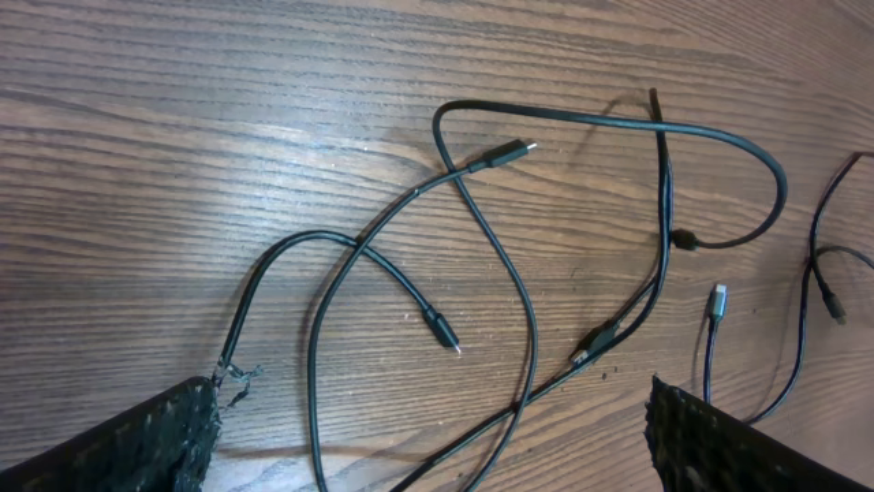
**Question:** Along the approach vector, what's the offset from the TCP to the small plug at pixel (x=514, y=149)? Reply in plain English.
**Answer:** Counting only the direction the gripper points, the small plug at pixel (x=514, y=149) is ahead of the jaw tips by 20.1 centimeters.

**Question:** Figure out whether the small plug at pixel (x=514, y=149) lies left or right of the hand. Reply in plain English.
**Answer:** To line up with the small plug at pixel (x=514, y=149), the gripper must shift right.

